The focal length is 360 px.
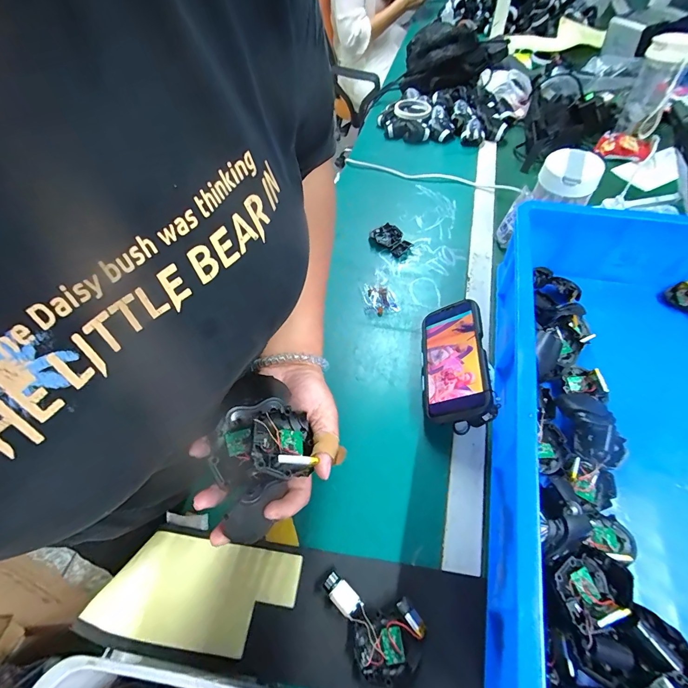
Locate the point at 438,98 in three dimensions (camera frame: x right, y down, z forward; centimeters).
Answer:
(24.0, -62.3, 90.3)

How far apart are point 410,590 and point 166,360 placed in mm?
337

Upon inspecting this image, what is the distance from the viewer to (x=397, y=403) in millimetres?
475

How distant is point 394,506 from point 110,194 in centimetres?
40.0

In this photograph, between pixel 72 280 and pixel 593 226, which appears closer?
pixel 72 280

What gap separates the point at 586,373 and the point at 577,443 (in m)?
0.099

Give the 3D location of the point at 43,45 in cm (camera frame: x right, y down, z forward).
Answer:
(-10.0, -9.9, 11.8)

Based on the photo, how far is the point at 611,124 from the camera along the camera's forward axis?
82.2 cm

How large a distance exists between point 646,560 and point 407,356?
1.099 ft

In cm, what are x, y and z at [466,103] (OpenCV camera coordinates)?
(30.6, -59.9, 88.8)

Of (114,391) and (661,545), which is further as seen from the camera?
(661,545)

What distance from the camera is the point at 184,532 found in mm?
391

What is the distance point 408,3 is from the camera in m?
1.344

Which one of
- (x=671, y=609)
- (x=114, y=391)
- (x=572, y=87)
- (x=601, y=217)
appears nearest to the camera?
(x=114, y=391)

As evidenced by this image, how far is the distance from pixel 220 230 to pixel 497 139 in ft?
2.914

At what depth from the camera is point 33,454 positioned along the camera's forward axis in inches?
5.58

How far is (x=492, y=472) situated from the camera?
0.424 meters

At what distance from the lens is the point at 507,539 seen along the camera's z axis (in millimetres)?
372

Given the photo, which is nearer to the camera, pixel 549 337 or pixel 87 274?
pixel 87 274

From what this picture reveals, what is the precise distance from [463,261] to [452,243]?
0.152 feet

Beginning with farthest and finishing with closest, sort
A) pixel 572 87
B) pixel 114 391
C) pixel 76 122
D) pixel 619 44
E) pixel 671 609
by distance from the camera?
1. pixel 619 44
2. pixel 572 87
3. pixel 671 609
4. pixel 114 391
5. pixel 76 122

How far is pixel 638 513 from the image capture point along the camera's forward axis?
38.1cm

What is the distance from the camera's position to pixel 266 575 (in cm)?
37.4
